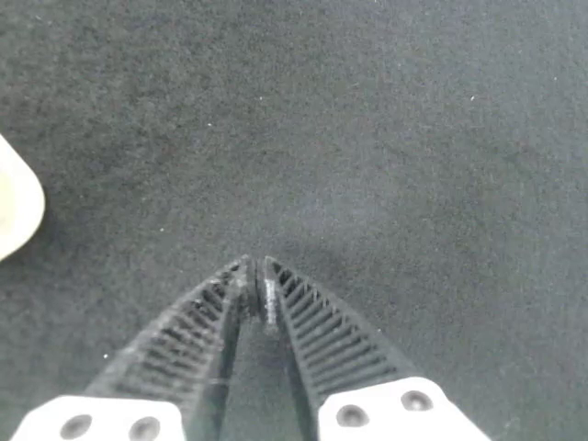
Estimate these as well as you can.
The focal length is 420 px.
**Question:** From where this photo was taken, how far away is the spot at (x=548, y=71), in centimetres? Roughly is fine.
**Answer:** 20 centimeters

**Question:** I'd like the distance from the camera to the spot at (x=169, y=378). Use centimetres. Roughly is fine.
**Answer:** 8 centimeters

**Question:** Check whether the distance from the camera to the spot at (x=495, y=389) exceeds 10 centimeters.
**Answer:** yes

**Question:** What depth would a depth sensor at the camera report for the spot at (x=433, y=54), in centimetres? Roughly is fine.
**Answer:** 18 centimeters

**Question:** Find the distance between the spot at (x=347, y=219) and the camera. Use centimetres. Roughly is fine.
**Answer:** 16 centimeters

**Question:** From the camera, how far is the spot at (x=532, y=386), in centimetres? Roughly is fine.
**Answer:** 17 centimeters

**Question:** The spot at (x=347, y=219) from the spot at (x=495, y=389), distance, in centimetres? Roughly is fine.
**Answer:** 9 centimeters

